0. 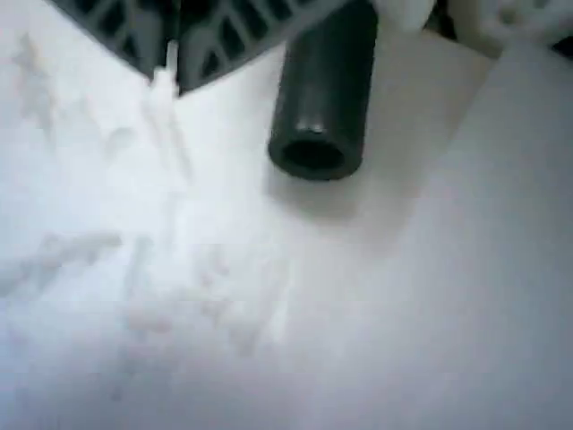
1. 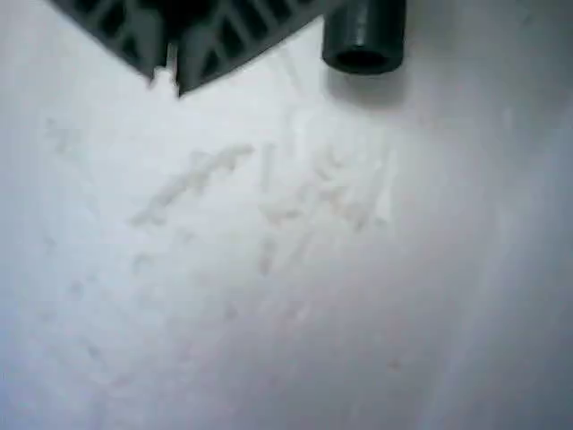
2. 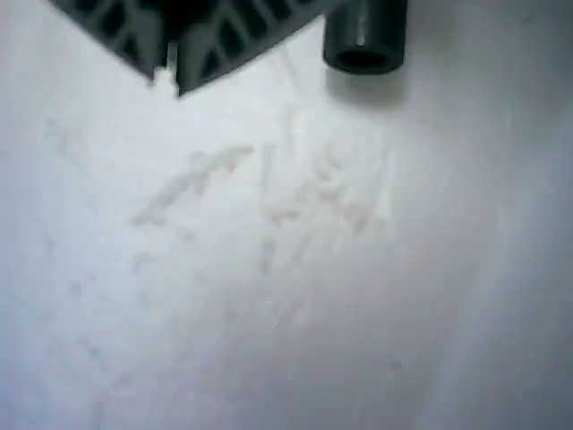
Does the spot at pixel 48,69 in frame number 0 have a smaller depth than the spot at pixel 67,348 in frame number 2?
Yep.

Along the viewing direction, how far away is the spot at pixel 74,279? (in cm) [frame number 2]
18.3 centimeters.

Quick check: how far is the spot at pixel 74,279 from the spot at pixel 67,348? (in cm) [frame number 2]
3.2 centimeters.

